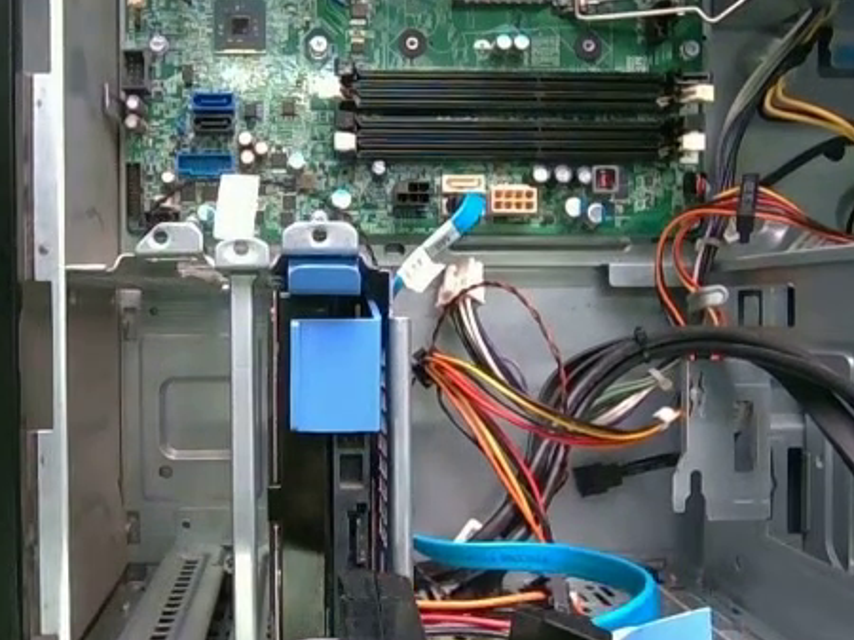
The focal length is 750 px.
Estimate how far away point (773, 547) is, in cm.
28.0
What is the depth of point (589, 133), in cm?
31.4
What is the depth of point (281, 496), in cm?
17.9
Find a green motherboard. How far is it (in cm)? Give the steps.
Position in the image: (260, 27)
Edge pixels: (124, 46), (701, 46)
Apparent size = 701 - 124 = 577 px
Actual size ≈ 24.5 cm
Depth = focal length × actual size / apparent size = 750 × 24.5 / 577 = 31.8 cm
